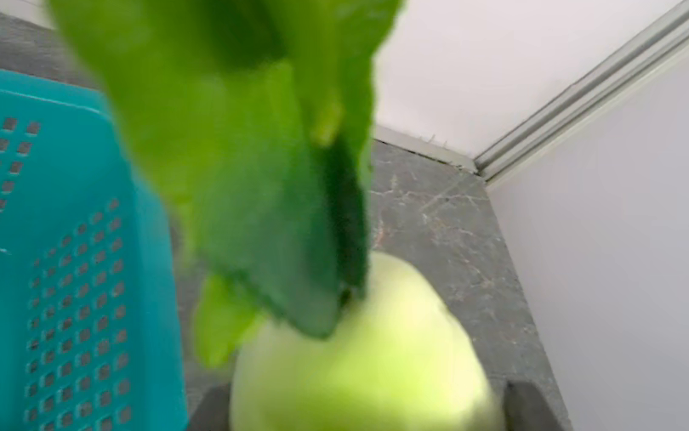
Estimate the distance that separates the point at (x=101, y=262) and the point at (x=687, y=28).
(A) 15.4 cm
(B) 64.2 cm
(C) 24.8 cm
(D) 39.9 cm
(B) 64.2 cm
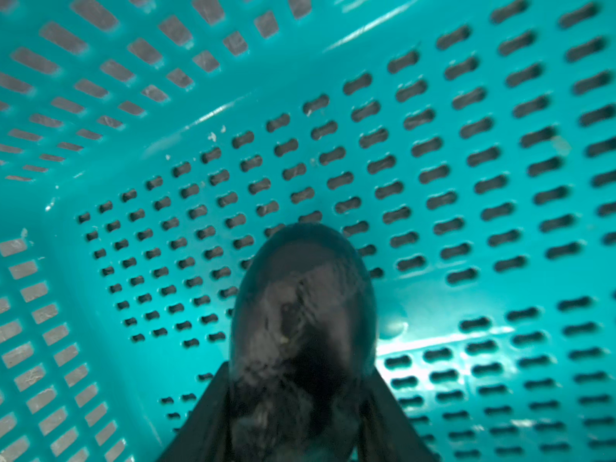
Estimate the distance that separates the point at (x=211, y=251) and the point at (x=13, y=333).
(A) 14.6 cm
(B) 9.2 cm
(B) 9.2 cm
